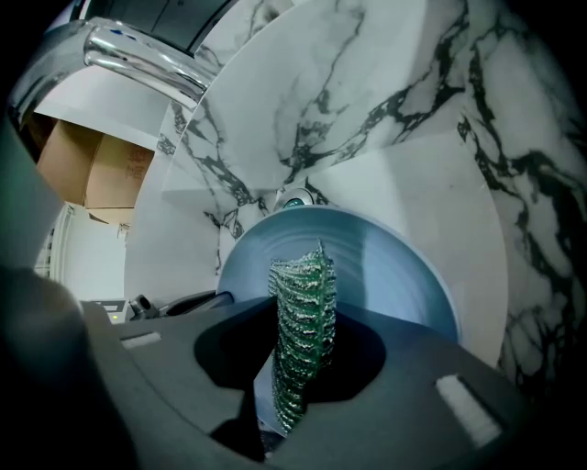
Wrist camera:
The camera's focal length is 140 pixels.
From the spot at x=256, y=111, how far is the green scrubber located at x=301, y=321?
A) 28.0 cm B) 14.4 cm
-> B)
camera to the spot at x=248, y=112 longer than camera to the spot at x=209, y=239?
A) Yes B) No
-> B)
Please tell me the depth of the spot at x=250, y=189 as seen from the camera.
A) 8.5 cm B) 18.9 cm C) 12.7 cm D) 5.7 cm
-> B)
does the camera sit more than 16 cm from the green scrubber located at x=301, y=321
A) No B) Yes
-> A)
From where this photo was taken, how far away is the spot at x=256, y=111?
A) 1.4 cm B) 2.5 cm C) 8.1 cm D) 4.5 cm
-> C)
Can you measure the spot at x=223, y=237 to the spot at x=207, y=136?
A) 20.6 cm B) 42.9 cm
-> A)
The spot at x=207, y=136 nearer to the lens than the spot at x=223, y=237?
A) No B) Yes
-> B)
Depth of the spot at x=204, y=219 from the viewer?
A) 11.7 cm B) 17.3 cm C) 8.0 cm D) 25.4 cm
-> D)
